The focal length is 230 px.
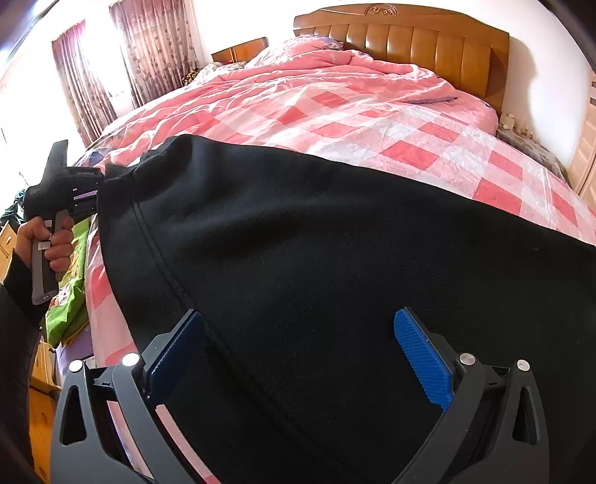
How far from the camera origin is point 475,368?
2.12 inches

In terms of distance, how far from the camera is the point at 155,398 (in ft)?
0.178

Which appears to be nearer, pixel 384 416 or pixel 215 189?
pixel 384 416

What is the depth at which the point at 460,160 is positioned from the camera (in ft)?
0.714

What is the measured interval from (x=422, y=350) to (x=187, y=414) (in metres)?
0.124

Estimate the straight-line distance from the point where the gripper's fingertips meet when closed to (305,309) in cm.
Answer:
0.6

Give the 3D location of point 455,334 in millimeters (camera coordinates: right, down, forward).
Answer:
(86, 48, 100)

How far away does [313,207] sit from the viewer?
0.168 meters

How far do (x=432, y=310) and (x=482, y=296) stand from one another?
39 mm

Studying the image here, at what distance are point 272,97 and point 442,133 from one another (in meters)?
0.330

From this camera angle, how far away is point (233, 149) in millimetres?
239

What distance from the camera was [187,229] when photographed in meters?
0.176

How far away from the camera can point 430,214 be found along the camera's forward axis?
5.86 inches

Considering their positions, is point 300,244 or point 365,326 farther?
point 300,244

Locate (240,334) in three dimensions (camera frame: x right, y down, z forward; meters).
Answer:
(-0.033, 0.048, 0.119)

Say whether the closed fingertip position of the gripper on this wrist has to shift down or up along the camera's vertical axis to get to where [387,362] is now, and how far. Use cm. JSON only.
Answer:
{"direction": "down", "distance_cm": 2.2}

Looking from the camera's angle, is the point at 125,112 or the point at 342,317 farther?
the point at 125,112

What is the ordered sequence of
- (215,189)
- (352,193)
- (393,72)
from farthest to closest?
(393,72), (215,189), (352,193)

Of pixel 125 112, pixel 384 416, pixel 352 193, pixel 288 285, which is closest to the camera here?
pixel 384 416

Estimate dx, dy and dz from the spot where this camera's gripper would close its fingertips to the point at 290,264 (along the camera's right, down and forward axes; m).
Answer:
(-0.006, -0.026, 0.015)

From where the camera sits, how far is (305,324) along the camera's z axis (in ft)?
0.394

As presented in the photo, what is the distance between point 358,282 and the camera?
130 mm

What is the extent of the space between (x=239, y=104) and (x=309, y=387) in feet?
2.066

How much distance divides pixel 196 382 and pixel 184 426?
0.030m

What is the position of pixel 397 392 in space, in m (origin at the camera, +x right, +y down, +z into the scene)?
(0.049, 0.072, 0.090)

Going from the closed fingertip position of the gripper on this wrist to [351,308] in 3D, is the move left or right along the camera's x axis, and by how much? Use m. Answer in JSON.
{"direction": "right", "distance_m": 0.028}

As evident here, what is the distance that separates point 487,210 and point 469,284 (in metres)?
0.070
